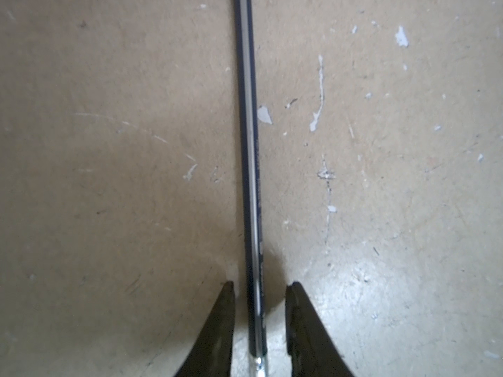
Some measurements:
how much to move the arm left or right and up or down so it lines up with the smooth black pencil @ x=249, y=137
Roughly is fine. Reply in plain English. -> Jog 5 mm left and 53 mm up.
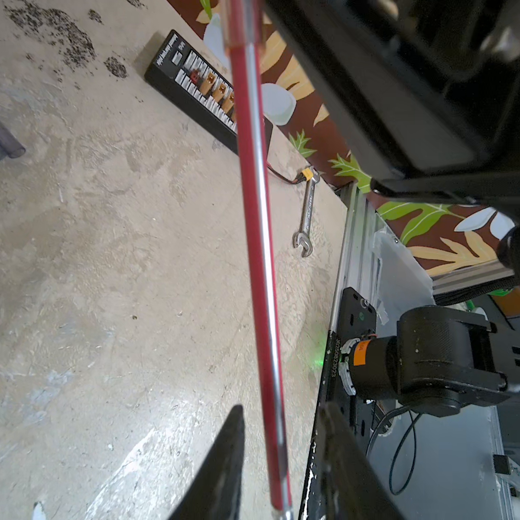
how much to move the arm left or right and up or down so it lines up with the red pencil @ x=257, y=270
Roughly is fine. Reply in plain English. -> Jog 6 mm left and 57 mm up.
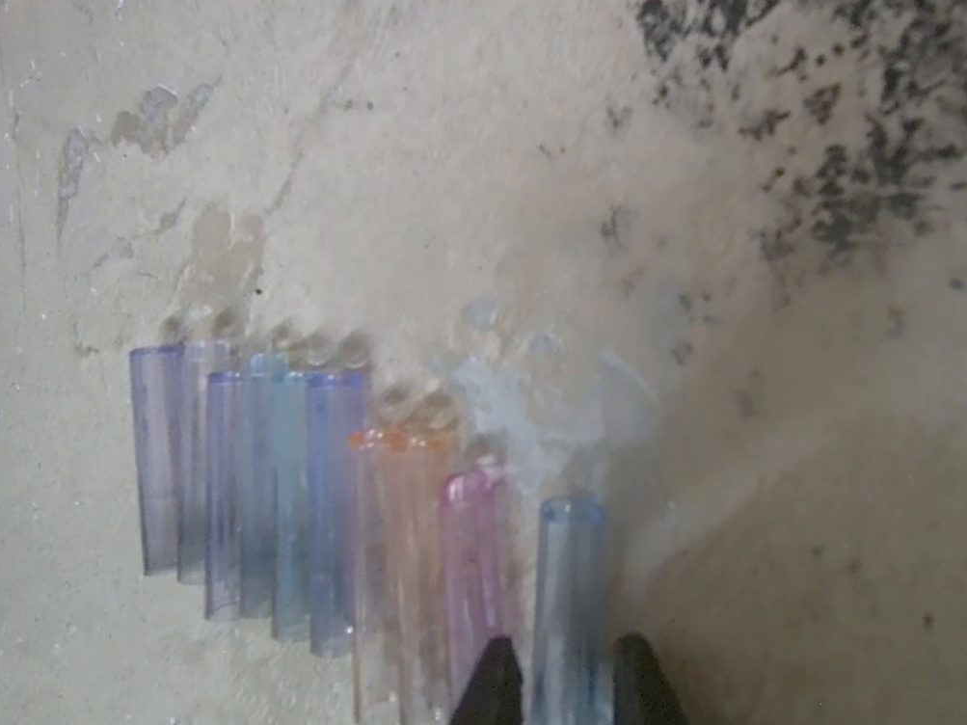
how much to move the arm left or right and up or down so it lines up with the protective cover caps @ x=295, y=491
Roughly is fine. Reply in plain English. -> Jog 53 mm left and 1 mm up.
